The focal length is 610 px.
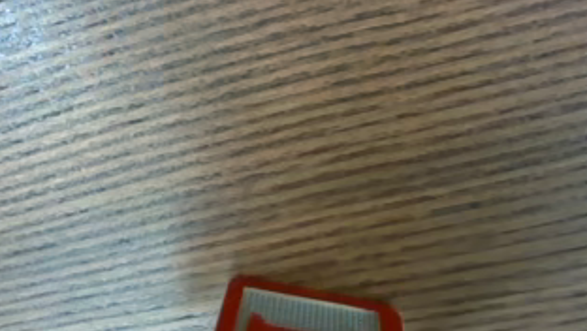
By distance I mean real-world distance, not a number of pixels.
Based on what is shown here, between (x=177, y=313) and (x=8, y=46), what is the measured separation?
2.09 inches

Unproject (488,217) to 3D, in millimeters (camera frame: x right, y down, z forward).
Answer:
(31, 8, 98)

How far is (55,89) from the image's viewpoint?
0.094 metres

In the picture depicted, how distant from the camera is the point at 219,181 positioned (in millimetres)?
98

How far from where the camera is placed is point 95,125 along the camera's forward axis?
0.096 metres

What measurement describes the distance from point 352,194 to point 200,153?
0.082 ft

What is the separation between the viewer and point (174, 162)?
9.7 cm

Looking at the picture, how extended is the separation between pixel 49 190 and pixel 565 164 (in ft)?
0.270

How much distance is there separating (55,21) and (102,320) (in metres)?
0.054

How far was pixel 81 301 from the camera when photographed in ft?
0.361

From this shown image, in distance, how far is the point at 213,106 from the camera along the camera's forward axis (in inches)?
3.67

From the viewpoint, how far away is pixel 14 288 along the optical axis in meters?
0.110

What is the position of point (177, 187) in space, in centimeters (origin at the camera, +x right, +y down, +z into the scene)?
(-1.9, 0.4, 9.9)

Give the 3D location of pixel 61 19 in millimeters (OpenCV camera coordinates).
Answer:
(-34, -21, 89)

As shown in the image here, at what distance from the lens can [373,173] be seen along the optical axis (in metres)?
0.096

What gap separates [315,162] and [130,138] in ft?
0.096

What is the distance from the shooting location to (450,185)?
9.6cm

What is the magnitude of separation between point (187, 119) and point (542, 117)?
53 mm

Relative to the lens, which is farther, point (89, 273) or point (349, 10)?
point (89, 273)

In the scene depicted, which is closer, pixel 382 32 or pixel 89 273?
pixel 382 32
